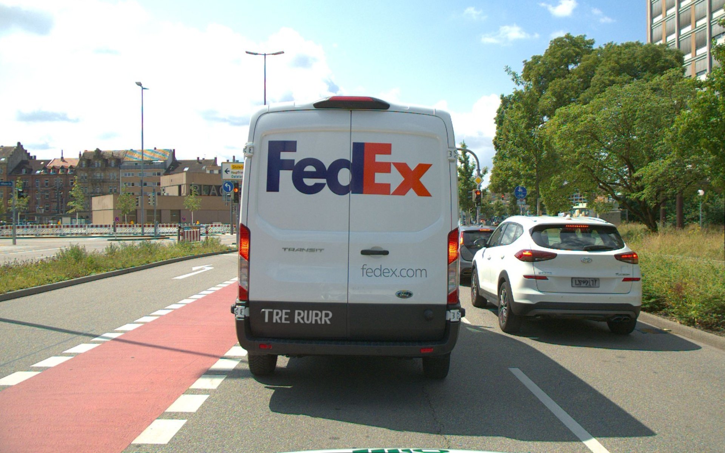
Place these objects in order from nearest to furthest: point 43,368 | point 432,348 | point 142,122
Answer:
1. point 432,348
2. point 43,368
3. point 142,122

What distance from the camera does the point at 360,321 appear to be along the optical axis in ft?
16.6

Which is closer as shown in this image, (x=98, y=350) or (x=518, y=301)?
(x=98, y=350)

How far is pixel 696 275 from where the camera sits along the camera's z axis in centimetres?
953

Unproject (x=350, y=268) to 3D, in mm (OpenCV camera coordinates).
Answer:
(-154, 367, 5160)

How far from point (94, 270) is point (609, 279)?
12.8 meters

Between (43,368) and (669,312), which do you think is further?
(669,312)

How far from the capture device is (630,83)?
106 feet

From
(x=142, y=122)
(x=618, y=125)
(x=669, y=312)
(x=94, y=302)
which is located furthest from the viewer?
(x=142, y=122)

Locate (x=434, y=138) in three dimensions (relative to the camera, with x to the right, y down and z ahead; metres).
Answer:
(0.57, -0.69, 5.26)

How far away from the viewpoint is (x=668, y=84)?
3050cm

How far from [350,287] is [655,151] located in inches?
1056

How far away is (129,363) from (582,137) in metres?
28.8

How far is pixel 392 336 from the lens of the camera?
509 centimetres

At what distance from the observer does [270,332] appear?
5187 mm

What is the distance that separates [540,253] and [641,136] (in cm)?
2385

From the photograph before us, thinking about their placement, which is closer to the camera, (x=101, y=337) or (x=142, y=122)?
(x=101, y=337)

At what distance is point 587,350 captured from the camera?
750 centimetres

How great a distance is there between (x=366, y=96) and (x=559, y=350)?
423 cm

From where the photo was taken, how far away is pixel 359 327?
16.6ft

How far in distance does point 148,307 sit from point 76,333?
7.60 ft

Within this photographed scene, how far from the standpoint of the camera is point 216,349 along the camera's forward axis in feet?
23.9

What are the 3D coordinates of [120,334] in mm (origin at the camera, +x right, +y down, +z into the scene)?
(-3324, 1421, 8169)
